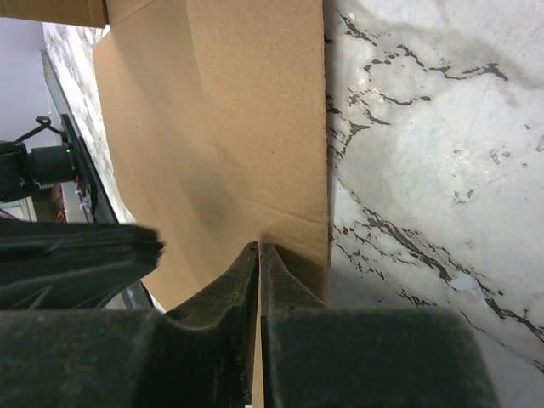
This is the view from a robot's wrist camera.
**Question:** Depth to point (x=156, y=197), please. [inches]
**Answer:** 11

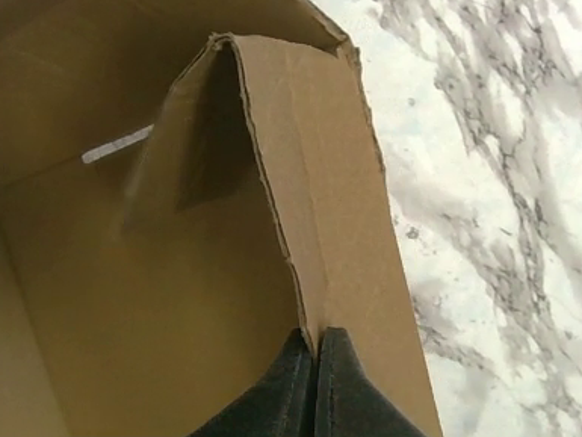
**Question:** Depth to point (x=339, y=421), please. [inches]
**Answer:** 3

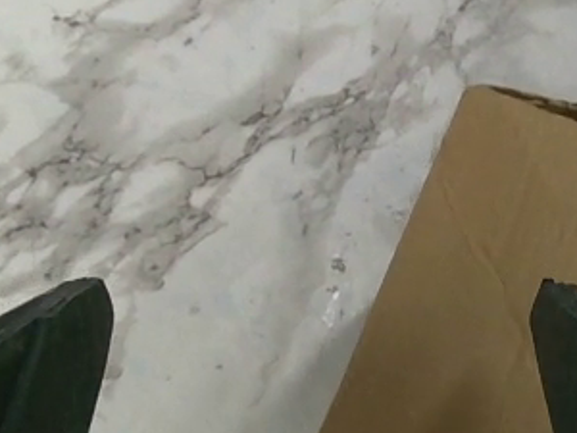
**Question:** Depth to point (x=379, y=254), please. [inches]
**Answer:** 15

